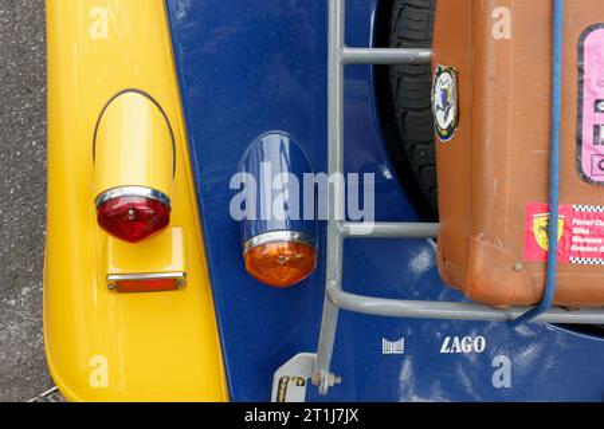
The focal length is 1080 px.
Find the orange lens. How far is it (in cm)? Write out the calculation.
Location: (281, 263)
Edges: (246, 264), (316, 260)
Size in pixels = √((316 − 246)² + (264 − 260)²) = 70 px
True size ≈ 7.3 cm
Distance = focal length × true size ÷ size in pixels = 1080 × 7.3 ÷ 70 = 112.6 cm
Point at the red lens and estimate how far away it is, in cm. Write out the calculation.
Location: (133, 217)
Edges: (97, 217), (169, 217)
Size in pixels = 169 − 97 = 72 px
True size ≈ 7.4 cm
Distance = focal length × true size ÷ size in pixels = 1080 × 7.4 ÷ 72 = 111.0 cm
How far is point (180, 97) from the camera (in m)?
1.199
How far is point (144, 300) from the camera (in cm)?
118.7
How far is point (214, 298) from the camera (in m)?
1.197
